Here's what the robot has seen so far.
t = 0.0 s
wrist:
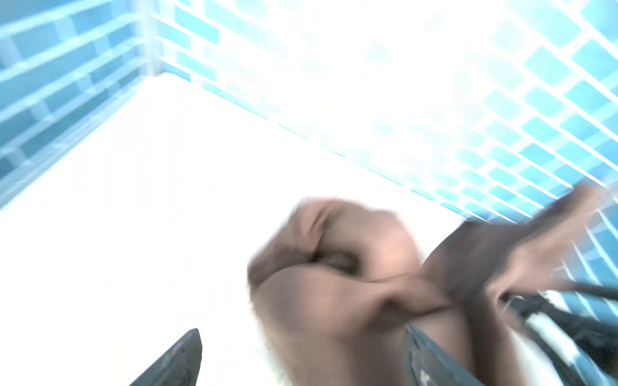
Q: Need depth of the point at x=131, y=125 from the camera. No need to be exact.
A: roughly 0.41 m
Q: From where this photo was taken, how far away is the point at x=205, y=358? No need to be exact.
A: roughly 0.28 m
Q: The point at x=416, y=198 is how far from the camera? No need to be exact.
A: roughly 0.67 m
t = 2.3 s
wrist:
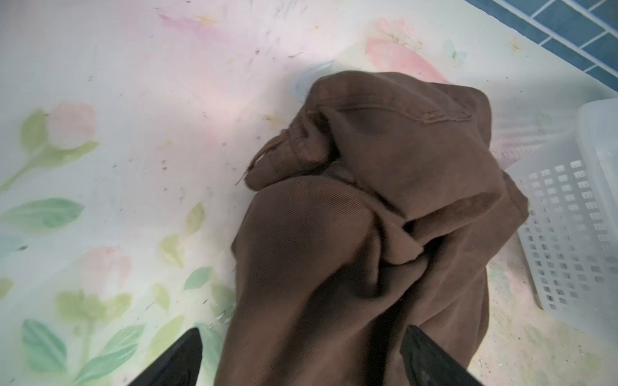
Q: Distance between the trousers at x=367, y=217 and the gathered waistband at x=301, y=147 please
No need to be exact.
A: roughly 0.07 m
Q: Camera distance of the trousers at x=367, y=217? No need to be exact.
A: roughly 0.15 m
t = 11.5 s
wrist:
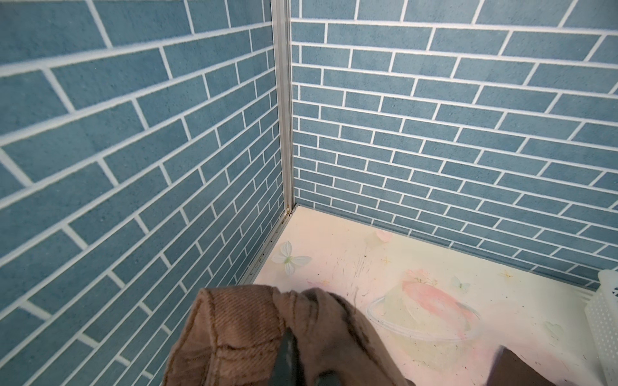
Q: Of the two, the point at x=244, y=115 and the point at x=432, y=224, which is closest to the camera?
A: the point at x=244, y=115
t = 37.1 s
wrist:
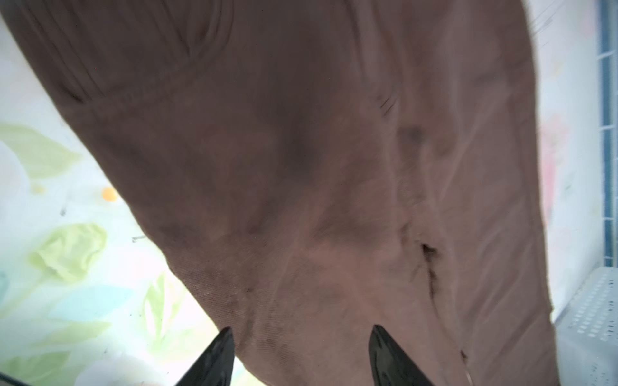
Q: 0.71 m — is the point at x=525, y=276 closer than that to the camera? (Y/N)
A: Y
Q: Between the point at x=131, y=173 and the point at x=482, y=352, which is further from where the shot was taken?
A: the point at x=482, y=352
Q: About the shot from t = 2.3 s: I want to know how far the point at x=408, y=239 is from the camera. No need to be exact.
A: roughly 0.16 m
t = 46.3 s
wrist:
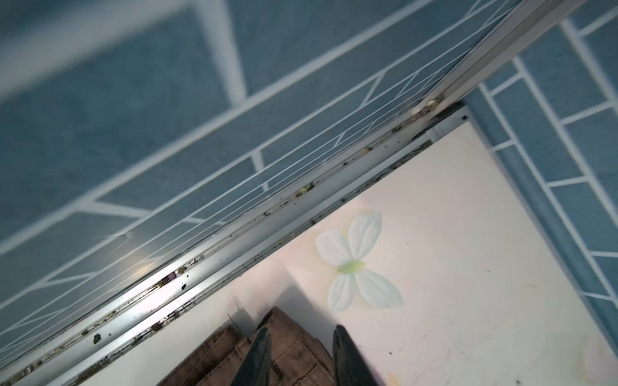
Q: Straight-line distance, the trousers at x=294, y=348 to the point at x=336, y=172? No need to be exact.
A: roughly 0.20 m
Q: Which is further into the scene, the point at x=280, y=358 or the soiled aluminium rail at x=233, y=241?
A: the soiled aluminium rail at x=233, y=241
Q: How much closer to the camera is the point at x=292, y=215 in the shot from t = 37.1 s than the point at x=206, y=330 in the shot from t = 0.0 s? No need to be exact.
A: 0.13 m
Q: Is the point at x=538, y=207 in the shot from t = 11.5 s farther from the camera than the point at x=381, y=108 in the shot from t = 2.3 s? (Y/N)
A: Y
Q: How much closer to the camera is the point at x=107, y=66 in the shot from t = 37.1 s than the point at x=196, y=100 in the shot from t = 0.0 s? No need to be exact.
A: 0.39 m
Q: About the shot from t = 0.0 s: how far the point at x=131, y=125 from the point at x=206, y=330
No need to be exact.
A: roughly 0.37 m
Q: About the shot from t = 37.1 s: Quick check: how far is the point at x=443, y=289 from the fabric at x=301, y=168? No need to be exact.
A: roughly 0.23 m
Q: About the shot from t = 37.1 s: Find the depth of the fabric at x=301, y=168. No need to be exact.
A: roughly 0.15 m
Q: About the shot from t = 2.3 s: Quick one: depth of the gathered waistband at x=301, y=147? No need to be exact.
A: roughly 0.18 m
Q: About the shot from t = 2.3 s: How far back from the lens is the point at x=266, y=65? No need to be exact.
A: roughly 0.25 m
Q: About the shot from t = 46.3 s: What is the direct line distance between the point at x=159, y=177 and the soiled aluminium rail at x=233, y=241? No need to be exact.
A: roughly 0.20 m
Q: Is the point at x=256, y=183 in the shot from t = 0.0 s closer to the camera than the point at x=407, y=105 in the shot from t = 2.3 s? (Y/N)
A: N
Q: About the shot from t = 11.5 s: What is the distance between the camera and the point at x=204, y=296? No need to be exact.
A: roughly 0.11 m
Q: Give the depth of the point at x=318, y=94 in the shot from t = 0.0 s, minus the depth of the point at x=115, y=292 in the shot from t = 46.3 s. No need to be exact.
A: 0.29 m
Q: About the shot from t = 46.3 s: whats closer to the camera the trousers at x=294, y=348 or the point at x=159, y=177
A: the point at x=159, y=177
